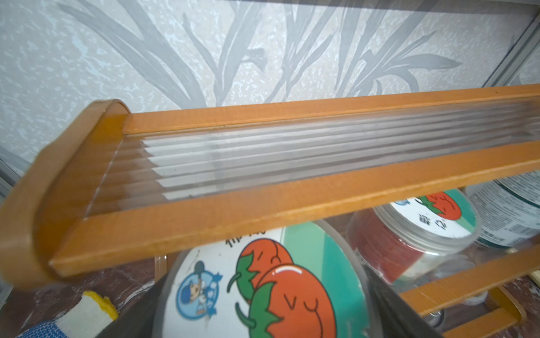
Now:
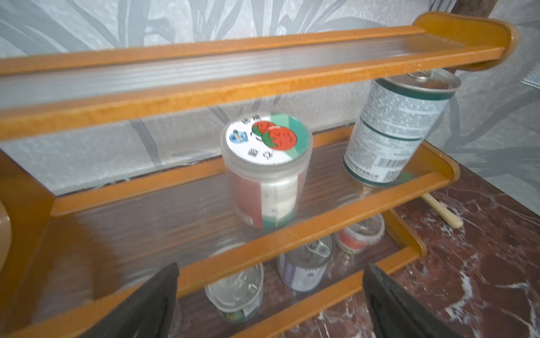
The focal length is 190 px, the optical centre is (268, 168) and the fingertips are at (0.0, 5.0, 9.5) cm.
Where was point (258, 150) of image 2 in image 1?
[428, 218]
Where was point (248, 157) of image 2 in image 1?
[422, 224]
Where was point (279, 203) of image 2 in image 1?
[427, 268]
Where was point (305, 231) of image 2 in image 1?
[439, 296]
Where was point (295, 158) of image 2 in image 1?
[473, 232]
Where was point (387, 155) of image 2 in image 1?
[526, 223]
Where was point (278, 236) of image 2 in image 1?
[410, 296]
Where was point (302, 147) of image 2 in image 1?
[472, 218]
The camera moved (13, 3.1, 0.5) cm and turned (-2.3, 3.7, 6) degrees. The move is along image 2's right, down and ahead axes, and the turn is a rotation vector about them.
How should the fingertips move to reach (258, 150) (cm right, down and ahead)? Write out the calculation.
Match in image 1: (428, 218)
Lens distortion: small
Without the rotation = (428, 218) rotated by (2.3, -3.7, -6) degrees = (411, 192)
Disparity in x = 411 - 258 = 153 px
Pixels from centre = 411 - 268 = 143 px
Depth = (focal length * move right - pixels from centre * move ahead) / disparity = (190 * 13 - 143 * 0.5) / 153 = (2470 - 71.5) / 153 = 2398.5 / 153 = 15.7 cm
Right of the camera ~ -0.9 cm
Down from the camera ~ -1.3 cm
Offset = (right, down, depth) - fingertips = (-0.9, -1.3, 15.7) - (0.0, 5.0, 9.5) = (-0.9, -6.3, 6.2) cm
Would closing now pinch that exact spot? no
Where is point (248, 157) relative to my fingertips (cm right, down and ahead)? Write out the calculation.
Match in image 1: (422, 224)
Lens distortion: small
Without the rotation = (422, 224) rotated by (2.3, -3.7, -6) degrees = (406, 199)
Disparity in x = 406 - 248 = 158 px
Pixels from centre = 406 - 268 = 138 px
Depth = (focal length * move right - pixels from centre * move ahead) / disparity = (190 * 13 - 138 * 0.5) / 158 = (2470 - 69) / 158 = 2401 / 158 = 15.2 cm
Right of the camera = (x - centre x) * depth / focal length = (248 - 268) * 15.2 / 190 = -1.6 cm
Down from the camera = (y - centre y) * depth / focal length = (157 - 168) * 15.2 / 190 = -0.9 cm
Offset = (right, down, depth) - fingertips = (-1.6, -0.9, 15.2) - (0.0, 5.0, 9.5) = (-1.6, -5.9, 5.7) cm
Would closing now pinch that exact spot? no
